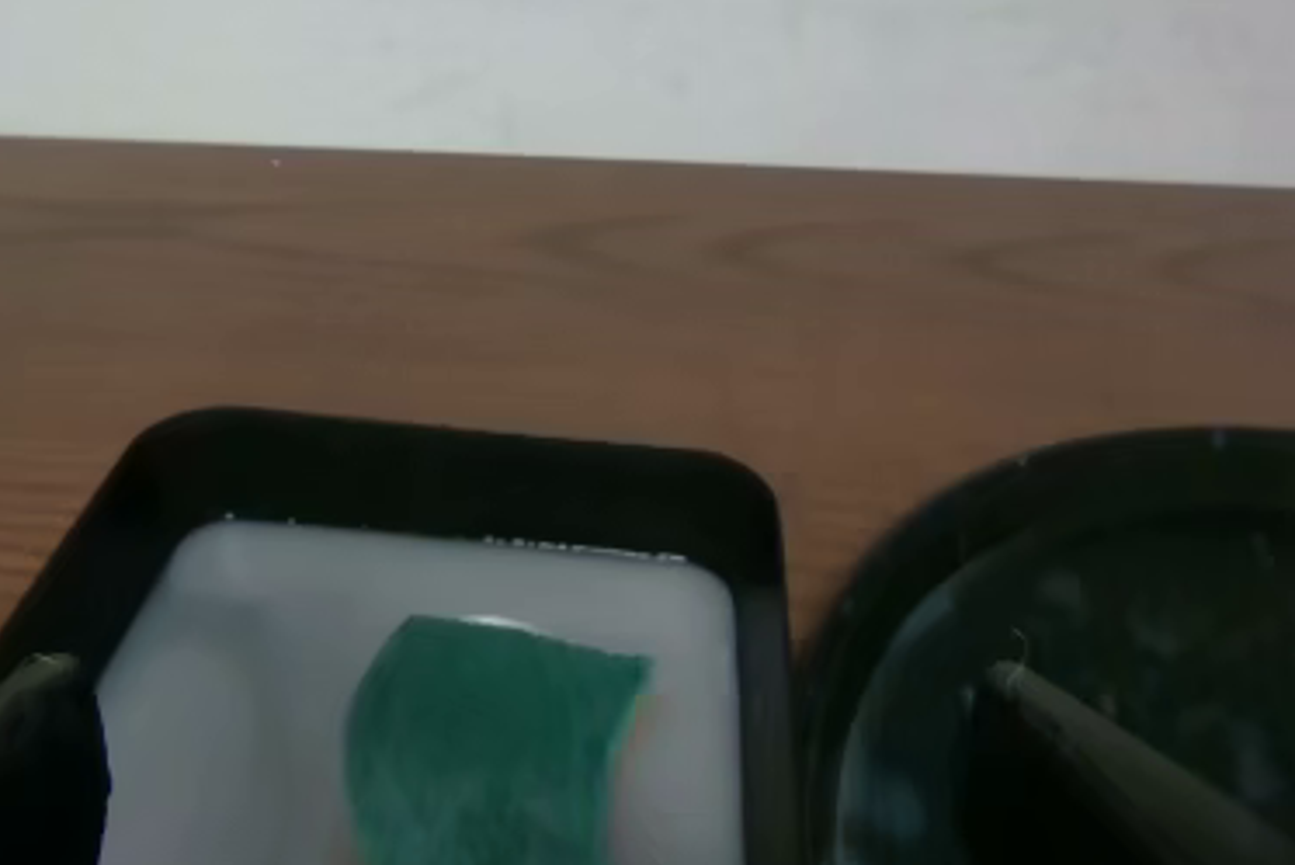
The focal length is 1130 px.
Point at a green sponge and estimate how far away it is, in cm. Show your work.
Location: (491, 717)
Endpoints: (348, 780), (608, 786)
Size in the image = √((608 - 348)² + (786 - 780)²) = 260 px
Physical size ≈ 5.6 cm
Depth = focal length · physical size / size in the image = 1130 · 5.6 / 260 = 24.3 cm
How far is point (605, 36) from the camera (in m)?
0.572
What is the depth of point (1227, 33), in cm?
55.2
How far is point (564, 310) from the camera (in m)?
0.473
